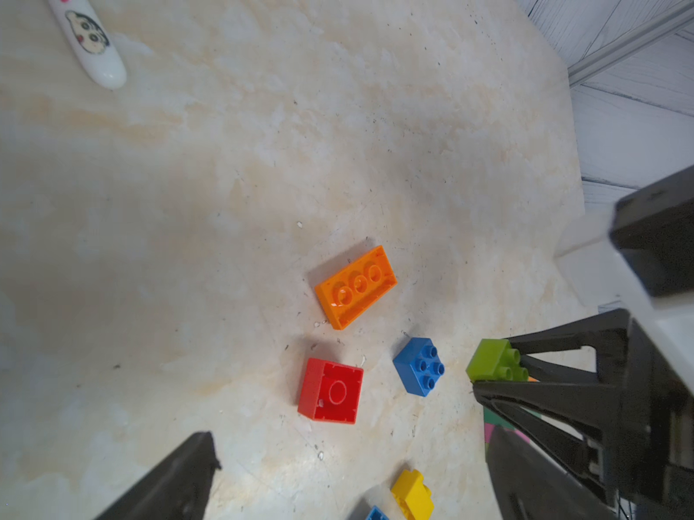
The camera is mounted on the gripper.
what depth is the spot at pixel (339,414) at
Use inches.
Depth: 6.7 in.
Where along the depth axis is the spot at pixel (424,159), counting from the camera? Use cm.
The spot at pixel (424,159) sits about 29.1 cm away.
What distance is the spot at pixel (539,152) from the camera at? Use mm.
I'd say 488 mm.
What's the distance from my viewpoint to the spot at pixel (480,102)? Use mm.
Roughly 381 mm from the viewpoint.
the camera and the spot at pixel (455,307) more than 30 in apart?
no
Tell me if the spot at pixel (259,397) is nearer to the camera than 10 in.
yes
